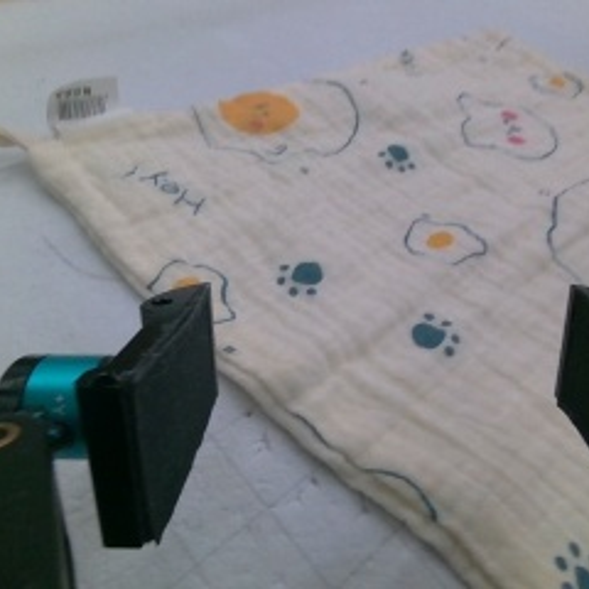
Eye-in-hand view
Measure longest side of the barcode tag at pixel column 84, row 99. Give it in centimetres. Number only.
3.2
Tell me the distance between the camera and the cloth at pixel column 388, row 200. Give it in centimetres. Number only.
21.8
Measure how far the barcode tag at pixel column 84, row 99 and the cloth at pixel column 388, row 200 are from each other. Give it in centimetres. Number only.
13.7
